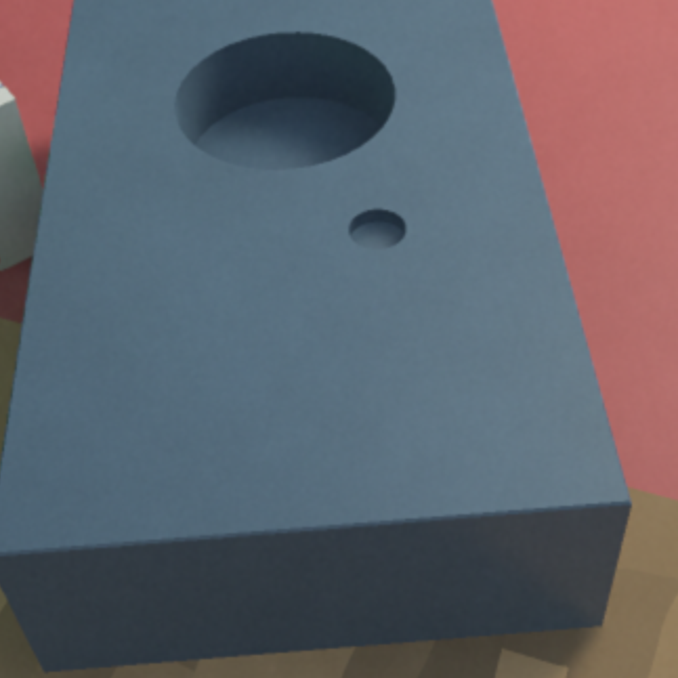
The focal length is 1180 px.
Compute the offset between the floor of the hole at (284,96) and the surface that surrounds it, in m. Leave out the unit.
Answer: 0.021
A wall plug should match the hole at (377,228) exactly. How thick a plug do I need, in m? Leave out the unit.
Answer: 0.013
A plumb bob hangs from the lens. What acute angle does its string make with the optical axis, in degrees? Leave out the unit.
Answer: 41
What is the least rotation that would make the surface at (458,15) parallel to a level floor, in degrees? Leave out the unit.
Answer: 0
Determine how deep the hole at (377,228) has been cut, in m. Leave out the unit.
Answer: 0.004
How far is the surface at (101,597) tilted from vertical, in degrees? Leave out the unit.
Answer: 0
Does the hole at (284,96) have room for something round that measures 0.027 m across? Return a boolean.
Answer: true
